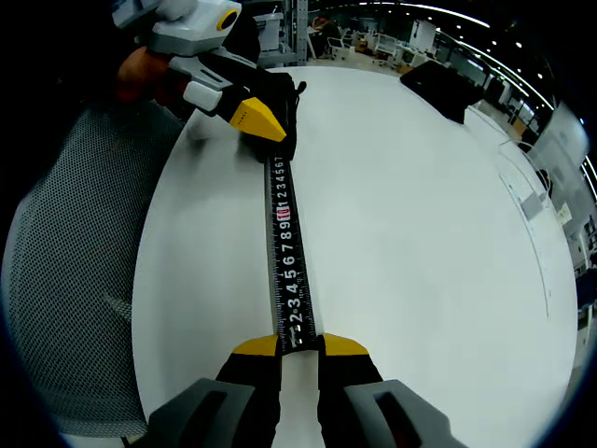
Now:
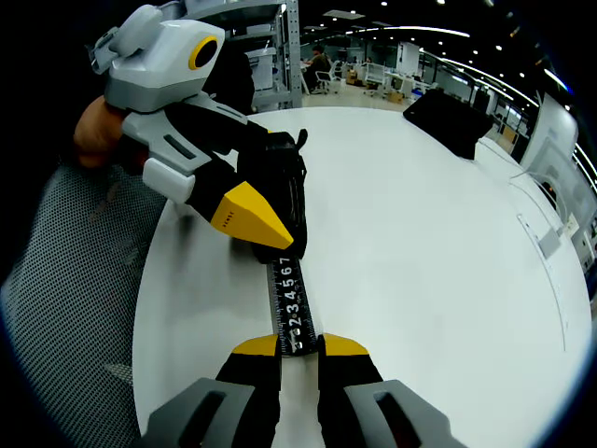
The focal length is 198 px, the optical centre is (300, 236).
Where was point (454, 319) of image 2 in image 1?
[423, 225]
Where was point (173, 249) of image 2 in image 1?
[186, 163]
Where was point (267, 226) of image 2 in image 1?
[269, 122]
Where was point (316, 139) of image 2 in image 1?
[317, 94]
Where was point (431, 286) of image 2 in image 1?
[401, 195]
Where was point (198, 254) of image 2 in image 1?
[208, 164]
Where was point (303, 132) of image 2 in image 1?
[303, 83]
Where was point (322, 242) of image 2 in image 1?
[310, 154]
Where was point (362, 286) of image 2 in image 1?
[340, 184]
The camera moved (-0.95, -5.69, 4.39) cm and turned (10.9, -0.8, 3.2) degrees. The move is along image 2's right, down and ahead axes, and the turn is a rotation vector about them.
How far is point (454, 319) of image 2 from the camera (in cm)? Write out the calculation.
In image 1: (423, 225)
Lens distortion: too large to triangulate
Depth ~ 12.0 cm
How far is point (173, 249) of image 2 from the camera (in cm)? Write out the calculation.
In image 1: (186, 163)
Lens distortion: too large to triangulate
Depth ~ 18.0 cm
